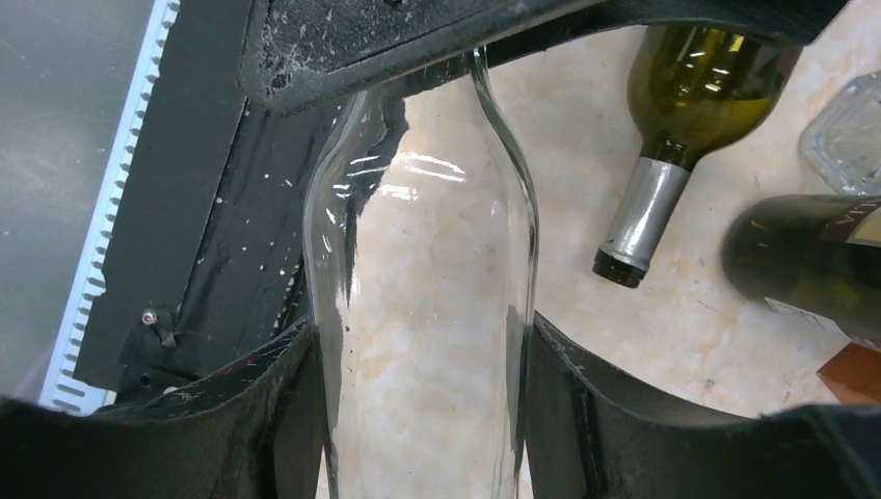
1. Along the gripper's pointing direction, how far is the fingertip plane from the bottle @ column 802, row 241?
7.1cm.
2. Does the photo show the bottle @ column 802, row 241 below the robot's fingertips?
No.
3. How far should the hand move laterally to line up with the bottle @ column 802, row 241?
19.0cm to the right.
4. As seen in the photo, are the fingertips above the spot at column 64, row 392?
Yes.
